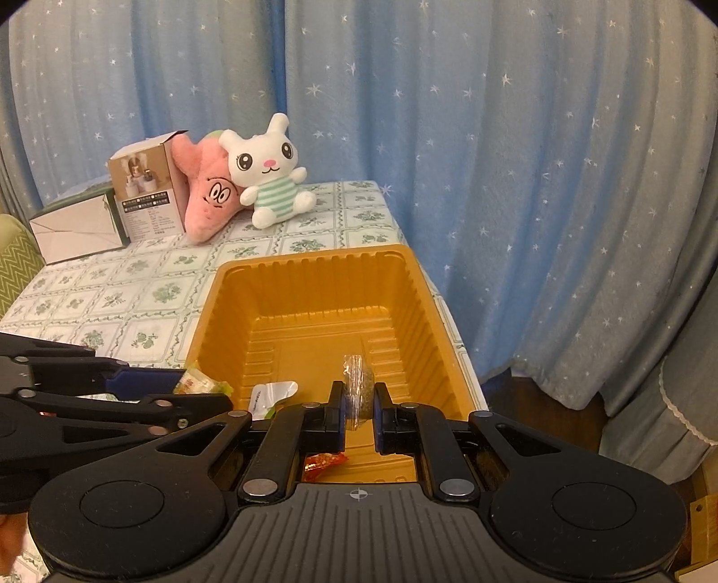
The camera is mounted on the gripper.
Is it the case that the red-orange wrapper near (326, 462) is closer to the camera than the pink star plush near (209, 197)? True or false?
true
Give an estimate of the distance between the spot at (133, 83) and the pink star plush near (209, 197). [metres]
0.576 meters
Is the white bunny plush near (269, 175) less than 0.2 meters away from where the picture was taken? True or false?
false
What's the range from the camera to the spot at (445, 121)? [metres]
0.631 meters
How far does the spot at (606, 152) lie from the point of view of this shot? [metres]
0.568 meters
